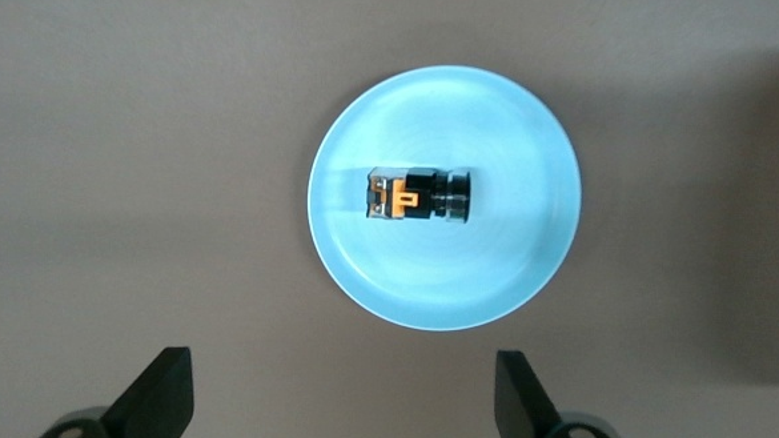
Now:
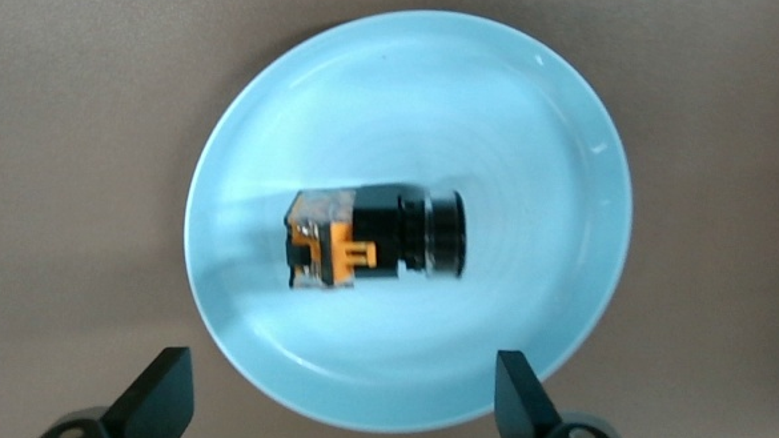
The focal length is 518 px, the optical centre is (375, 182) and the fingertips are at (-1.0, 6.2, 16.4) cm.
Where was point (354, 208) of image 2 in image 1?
[407, 174]
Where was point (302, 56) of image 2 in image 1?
[386, 88]
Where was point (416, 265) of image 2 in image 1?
[440, 212]
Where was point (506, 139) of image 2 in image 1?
[504, 146]
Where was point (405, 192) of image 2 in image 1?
[438, 170]
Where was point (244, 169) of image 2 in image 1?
[345, 151]
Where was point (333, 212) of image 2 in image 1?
[395, 175]
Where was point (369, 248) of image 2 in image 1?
[414, 196]
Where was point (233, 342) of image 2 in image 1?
[326, 254]
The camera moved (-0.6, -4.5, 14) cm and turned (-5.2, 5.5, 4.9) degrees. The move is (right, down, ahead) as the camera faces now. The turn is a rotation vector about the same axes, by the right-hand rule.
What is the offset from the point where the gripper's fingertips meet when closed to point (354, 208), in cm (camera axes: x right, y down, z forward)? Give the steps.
Match in image 1: (407, 174)
Lens distortion: small
Without the rotation = (407, 174) rotated by (5.2, -5.5, -4.9) degrees = (354, 126)
Shift in y = 126 - 208 = -82 px
Pixels from centre = 126 - 182 = -56 px
Depth = (focal length · move down - pixels from centre · move ahead) / shift = (518 · (-4.5) - (-56) · 14) / (-82) = (-2331 - (-784)) / (-82) = -1547 / (-82) = 18.9 cm
Right of the camera = (x - centre x) · depth / focal length = (354 - 375) · 18.9 / 518 = -0.8 cm
Down from the camera = (y - centre y) · depth / focal length = (208 - 182) · 18.9 / 518 = 0.9 cm
From the fingertips = (right, down, depth) - fingertips = (-0.8, 0.9, 18.9) - (-1.0, 6.2, 16.4) = (0.2, -5.3, 2.5) cm
Between the fingers? no
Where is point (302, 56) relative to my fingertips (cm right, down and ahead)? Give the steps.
Match in image 1: (386, 88)
Lens distortion: small, but the shift is too small to rely on once the turn is undone
Estimated depth ≈ 18.6 cm
Right of the camera = (x - centre x) · depth / focal length = (302 - 375) · 18.6 / 518 = -2.6 cm
Down from the camera = (y - centre y) · depth / focal length = (56 - 182) · 18.6 / 518 = -4.5 cm
From the fingertips = (right, down, depth) - fingertips = (-2.6, -4.5, 18.6) - (-1.0, 6.2, 16.4) = (-1.6, -10.7, 2.2) cm
Between the fingers? no
